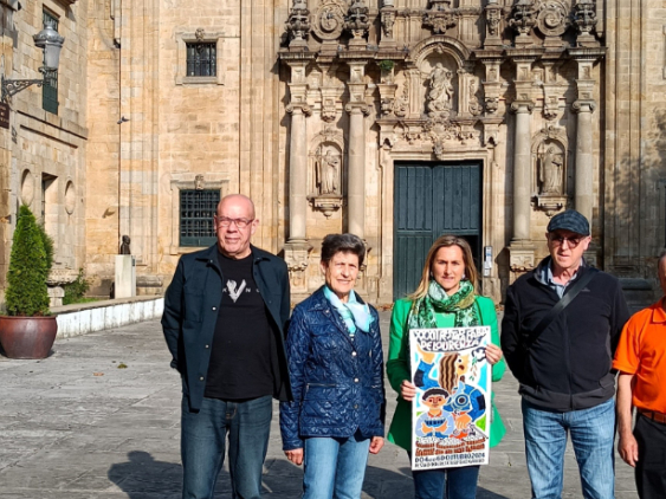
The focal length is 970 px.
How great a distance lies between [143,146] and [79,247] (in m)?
3.10

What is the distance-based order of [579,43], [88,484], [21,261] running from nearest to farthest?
[88,484] < [21,261] < [579,43]

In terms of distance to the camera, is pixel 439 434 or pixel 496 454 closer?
pixel 439 434

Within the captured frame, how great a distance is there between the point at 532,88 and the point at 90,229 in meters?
11.5

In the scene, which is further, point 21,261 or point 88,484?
point 21,261

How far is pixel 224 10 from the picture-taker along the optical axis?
2468cm

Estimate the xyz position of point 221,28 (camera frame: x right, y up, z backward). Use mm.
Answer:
(-2773, 5538, -24657)

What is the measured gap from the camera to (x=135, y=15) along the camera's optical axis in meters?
24.7

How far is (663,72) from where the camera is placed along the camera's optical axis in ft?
75.7

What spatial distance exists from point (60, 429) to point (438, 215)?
1655cm

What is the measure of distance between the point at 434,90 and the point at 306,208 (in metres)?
4.29

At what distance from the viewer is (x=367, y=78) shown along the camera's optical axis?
23925mm

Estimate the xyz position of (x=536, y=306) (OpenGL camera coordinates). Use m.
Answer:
(0.97, -0.27, -4.58)

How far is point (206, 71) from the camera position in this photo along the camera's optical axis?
24.9 metres

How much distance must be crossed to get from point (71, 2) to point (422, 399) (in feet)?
63.3

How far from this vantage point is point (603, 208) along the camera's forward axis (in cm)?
2307

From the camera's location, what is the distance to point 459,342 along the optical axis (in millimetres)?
4346

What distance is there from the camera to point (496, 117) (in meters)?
23.4

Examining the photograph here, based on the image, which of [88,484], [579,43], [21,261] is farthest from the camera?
[579,43]

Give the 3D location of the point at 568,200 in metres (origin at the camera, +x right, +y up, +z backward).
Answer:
(5.68, 1.18, -23.08)

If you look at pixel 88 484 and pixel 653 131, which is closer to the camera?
pixel 88 484

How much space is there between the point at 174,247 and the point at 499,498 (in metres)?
19.2

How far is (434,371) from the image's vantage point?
171 inches
